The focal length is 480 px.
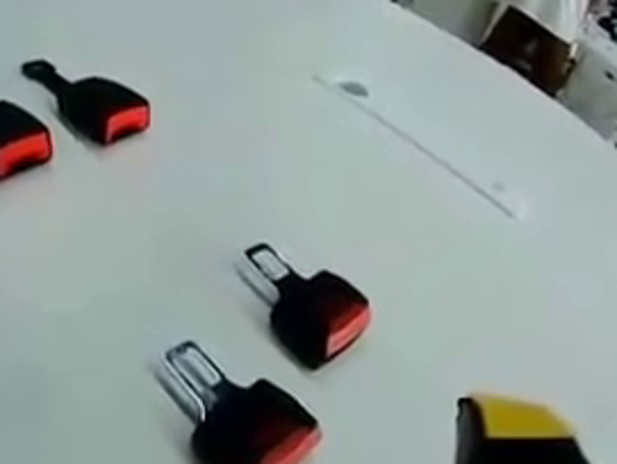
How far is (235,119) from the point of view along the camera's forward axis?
0.43 metres

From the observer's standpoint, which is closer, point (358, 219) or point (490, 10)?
point (358, 219)

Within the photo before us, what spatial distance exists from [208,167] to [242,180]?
0.03m

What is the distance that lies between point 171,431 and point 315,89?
1.371ft

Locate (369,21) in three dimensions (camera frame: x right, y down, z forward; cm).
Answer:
(13.3, -38.5, 84.3)

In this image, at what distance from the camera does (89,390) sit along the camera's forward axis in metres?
0.21

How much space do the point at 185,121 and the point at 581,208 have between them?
0.52 metres

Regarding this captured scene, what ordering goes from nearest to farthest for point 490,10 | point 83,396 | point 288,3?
point 83,396 < point 288,3 < point 490,10

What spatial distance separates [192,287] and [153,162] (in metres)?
0.12

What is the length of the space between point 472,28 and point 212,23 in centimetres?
297.2

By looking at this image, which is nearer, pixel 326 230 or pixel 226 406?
pixel 226 406

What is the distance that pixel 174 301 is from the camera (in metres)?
0.27

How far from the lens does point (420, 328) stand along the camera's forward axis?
32.7cm

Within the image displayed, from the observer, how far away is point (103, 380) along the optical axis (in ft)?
0.72

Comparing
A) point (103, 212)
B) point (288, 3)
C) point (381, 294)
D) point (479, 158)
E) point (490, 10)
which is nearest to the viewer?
point (103, 212)

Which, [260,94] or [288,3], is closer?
[260,94]

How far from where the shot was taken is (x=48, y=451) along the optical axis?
182 mm

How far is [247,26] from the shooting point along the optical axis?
0.62 metres

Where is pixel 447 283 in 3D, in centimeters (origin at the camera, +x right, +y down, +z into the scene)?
(11.2, 4.1, 37.2)

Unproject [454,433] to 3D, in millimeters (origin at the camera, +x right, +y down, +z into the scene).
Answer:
(98, 123, 274)

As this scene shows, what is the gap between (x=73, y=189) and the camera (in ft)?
0.99

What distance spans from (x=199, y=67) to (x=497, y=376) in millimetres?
415

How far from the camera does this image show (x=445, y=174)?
0.50 m
